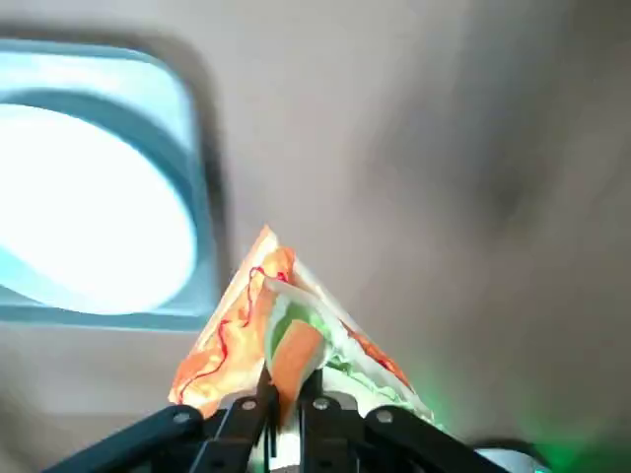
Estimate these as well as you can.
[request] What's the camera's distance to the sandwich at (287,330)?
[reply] 13.8 cm
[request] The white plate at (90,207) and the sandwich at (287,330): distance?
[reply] 18.5 cm
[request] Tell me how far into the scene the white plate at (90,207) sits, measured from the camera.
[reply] 24.9 cm
